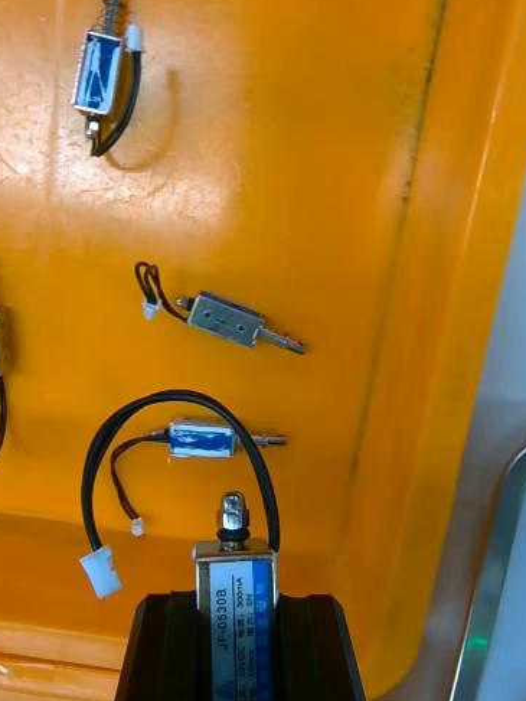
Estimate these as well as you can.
What's the range from the camera to the spot at pixel x=239, y=72? No need to be exact.
Answer:
23 cm
Give me the range from the camera to the spot at pixel x=58, y=245. No need to be exact.
Answer:
24 cm
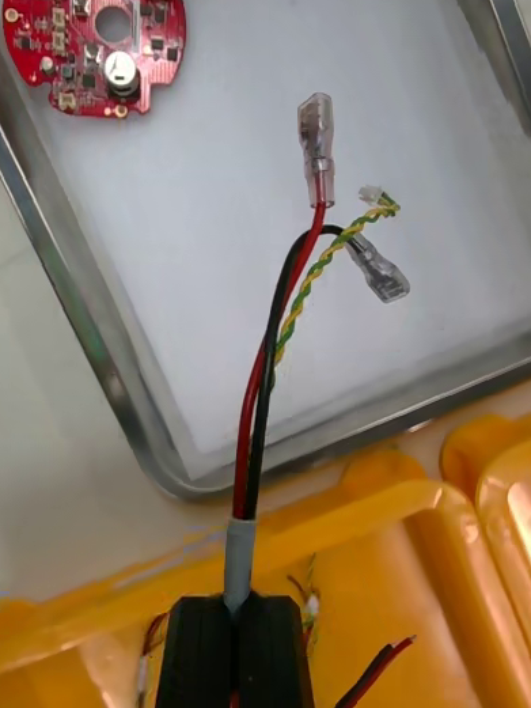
What's the range from the camera to the spot at pixel x=84, y=234? No need to be exact.
Answer:
29 cm
Give me the range from the camera to the spot at pixel x=0, y=578. No need to be exact.
Answer:
32 cm
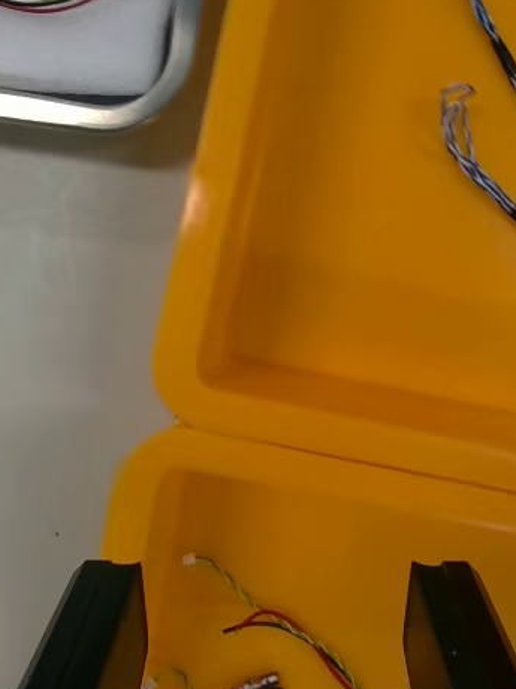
What's the range from the camera to the spot at pixel x=145, y=274? No need to be exact.
Answer:
27 cm
Give me the range from the camera to the spot at pixel x=83, y=417. No need to be exact.
Answer:
28 cm
